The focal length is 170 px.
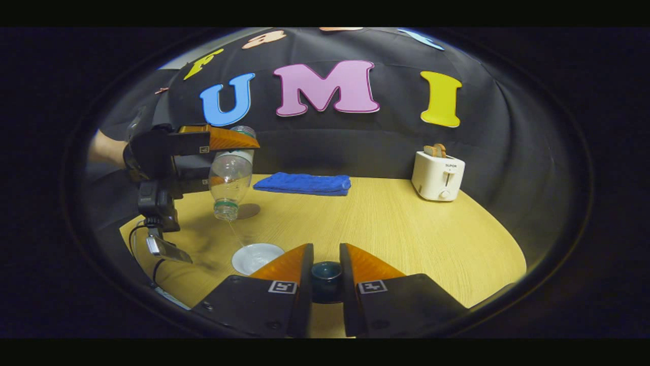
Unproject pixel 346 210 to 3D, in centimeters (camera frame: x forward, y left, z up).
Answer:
(43.7, -5.4, -7.3)

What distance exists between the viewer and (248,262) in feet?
0.711

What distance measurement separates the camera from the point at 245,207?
464 millimetres

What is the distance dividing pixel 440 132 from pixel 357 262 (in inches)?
24.87

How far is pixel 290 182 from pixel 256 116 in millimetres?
348

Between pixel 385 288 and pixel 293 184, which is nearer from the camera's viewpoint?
pixel 385 288

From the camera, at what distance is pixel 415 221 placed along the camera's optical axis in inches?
14.00

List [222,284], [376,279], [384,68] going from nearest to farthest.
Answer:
[222,284] → [376,279] → [384,68]

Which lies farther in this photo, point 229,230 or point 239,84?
point 239,84

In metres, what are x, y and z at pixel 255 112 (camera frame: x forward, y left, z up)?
(0.558, 0.291, 0.349)

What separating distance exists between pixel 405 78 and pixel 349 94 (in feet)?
0.749

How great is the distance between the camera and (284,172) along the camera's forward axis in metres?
0.709

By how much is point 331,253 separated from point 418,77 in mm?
681

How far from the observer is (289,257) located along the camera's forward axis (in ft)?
0.362

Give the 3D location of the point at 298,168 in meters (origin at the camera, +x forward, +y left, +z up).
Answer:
(0.681, 0.119, 0.093)

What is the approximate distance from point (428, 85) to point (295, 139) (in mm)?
577

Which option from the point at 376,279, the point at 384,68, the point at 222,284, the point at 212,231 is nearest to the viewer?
the point at 222,284

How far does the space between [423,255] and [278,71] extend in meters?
0.785

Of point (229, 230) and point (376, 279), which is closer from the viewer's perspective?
point (376, 279)

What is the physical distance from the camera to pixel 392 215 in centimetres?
39.5

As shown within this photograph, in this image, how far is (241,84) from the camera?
1.585 feet

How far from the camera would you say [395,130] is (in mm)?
525

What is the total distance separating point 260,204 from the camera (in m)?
0.487
